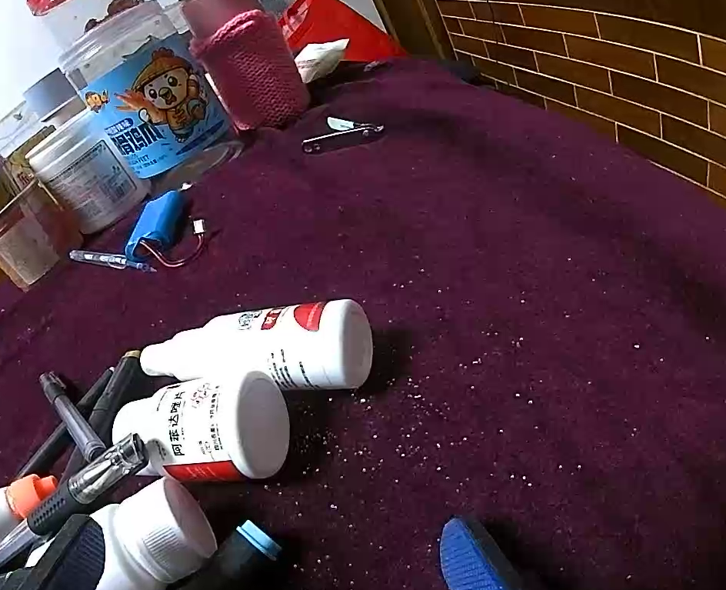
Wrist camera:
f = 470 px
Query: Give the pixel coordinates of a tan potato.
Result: Not in this picture
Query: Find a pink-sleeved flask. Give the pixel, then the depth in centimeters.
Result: (x=250, y=52), 36.0 cm
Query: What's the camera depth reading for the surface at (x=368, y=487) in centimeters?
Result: 13.2
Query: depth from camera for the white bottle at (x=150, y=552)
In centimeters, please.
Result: 10.3
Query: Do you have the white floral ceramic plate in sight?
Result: No
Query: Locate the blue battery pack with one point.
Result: (x=158, y=221)
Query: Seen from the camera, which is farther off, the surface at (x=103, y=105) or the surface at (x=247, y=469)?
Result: surface at (x=103, y=105)
